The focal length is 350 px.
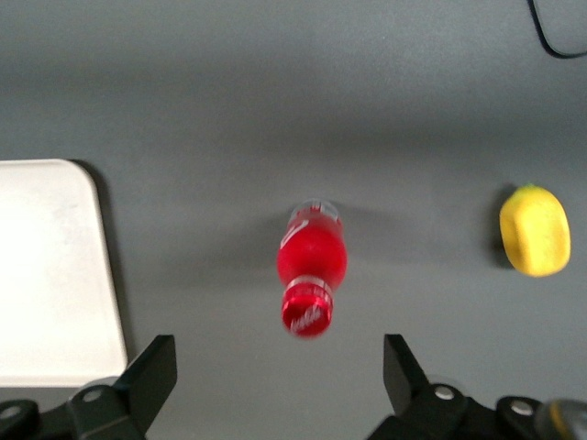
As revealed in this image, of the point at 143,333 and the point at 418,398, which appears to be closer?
the point at 418,398

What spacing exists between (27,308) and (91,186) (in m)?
0.165

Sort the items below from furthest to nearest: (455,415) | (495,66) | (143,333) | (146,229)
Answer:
(143,333) > (146,229) > (495,66) > (455,415)

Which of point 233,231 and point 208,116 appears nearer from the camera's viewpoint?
point 208,116

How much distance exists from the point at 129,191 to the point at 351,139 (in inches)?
8.88

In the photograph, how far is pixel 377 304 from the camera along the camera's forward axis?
0.373 meters

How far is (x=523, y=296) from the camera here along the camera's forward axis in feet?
1.196

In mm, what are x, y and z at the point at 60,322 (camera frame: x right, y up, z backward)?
(-265, -114, -391)

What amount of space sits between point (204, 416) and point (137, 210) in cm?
25.6

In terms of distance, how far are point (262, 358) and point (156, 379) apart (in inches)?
11.46

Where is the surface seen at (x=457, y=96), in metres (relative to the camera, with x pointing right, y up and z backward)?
(0.146, 0.113, -0.321)

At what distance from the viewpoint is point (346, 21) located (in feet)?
1.016

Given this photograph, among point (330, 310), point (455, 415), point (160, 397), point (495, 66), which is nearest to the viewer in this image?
point (455, 415)

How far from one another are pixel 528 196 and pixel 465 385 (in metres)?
0.223

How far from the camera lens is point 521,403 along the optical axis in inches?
3.47

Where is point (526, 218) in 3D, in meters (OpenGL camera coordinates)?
(0.198, 0.002, -0.304)

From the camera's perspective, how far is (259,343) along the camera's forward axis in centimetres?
39.0

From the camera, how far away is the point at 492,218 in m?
0.346

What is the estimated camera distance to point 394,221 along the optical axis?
351 mm

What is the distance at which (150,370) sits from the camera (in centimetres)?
11.7

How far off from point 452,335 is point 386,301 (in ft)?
0.272

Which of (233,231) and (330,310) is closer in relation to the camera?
(330,310)

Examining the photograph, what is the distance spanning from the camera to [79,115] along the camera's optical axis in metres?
0.338
